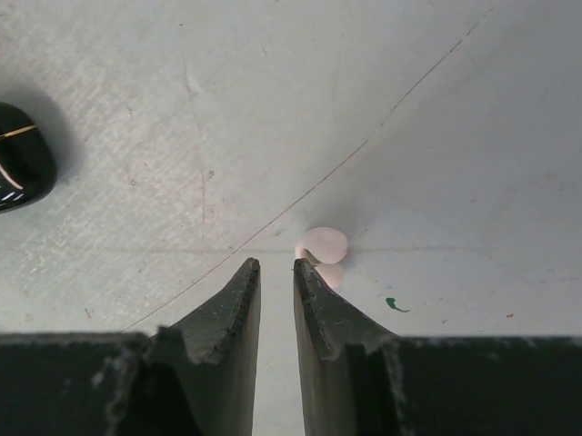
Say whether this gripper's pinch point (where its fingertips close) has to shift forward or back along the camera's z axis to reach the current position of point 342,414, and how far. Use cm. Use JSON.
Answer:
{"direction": "back", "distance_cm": 9.8}

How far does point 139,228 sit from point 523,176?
16.5cm

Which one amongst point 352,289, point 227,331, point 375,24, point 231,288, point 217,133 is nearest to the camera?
point 227,331

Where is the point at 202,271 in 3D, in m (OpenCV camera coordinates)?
(-0.043, 0.026, 0.188)

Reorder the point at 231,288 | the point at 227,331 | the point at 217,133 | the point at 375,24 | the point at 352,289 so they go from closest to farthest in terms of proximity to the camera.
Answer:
the point at 227,331 → the point at 231,288 → the point at 375,24 → the point at 217,133 → the point at 352,289

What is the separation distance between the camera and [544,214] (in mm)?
159

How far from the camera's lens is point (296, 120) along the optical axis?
0.504ft

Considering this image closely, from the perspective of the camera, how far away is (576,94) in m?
0.140

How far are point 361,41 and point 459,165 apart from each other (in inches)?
2.39

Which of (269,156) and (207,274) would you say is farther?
(207,274)

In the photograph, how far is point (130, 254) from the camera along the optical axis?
0.618ft

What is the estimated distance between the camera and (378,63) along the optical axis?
0.466 ft

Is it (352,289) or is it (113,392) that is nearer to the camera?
(113,392)

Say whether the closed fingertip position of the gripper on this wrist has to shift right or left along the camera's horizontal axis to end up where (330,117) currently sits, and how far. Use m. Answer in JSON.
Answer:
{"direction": "right", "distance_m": 0.021}

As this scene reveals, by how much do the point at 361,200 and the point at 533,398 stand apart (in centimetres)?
13.5

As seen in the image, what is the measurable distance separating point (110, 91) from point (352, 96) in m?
0.097

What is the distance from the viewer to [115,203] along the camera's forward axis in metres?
0.177

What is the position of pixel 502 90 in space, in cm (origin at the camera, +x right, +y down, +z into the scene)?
(7.5, -4.6, 14.2)

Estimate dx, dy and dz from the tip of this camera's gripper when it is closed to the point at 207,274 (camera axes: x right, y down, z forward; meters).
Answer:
(-0.034, 0.009, 0.039)

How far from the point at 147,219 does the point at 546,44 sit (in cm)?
17.0

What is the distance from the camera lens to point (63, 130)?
16.5cm

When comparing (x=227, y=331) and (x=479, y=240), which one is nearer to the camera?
(x=227, y=331)

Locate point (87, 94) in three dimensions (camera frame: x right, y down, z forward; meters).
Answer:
(-0.084, -0.051, 0.157)

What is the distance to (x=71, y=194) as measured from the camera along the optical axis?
0.178m

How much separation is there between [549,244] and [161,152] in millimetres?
167

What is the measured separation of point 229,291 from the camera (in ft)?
0.349

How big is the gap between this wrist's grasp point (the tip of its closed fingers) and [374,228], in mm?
48
